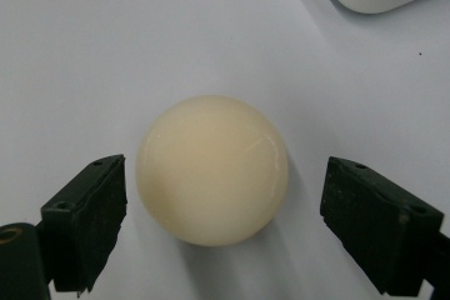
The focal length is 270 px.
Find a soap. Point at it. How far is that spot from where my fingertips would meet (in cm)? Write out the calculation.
Where the fingertips would meet: at (218, 165), depth ≈ 11.2 cm
Soap: at (211, 169), depth ≈ 11.1 cm
Forward = object depth − fingertip depth = 11.1 − 11.2 = -0.1 cm
Right of the fingertips ≈ -0.3 cm
Down from the fingertips ≈ 0.1 cm
Distance = √(forward² + right² + down²) = √((-0.1)² + (-0.3)² + 0.1²) = 0.3 cm
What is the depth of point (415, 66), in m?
0.15
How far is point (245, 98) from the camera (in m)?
0.16
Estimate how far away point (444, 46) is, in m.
0.16
